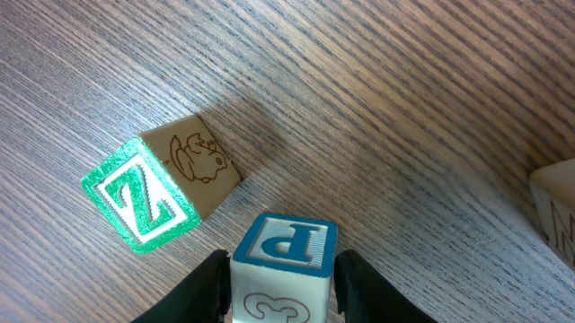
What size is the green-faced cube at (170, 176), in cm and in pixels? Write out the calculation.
Real size ~ 4.0 cm
Edges: (110, 223), (215, 142)
Size in the image = sqrt((215 - 110)**2 + (223 - 142)**2) = 133 px
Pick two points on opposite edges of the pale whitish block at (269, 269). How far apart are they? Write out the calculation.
Real size ~ 2.9 cm
Edges: (230, 265), (331, 276)
Size in the image = sqrt((331 - 230)**2 + (276 - 265)**2) = 102 px
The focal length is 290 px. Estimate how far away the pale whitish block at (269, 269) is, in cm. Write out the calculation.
Depth = focal length * real size / size in the image = 290 * 2.9 / 102 = 8.2 cm
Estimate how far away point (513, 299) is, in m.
0.100
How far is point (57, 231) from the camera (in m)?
0.144
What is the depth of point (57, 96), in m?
0.116
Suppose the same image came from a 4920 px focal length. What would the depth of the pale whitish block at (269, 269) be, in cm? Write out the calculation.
Depth = focal length * real size / size in the image = 4920 * 2.9 / 102 = 139.9 cm
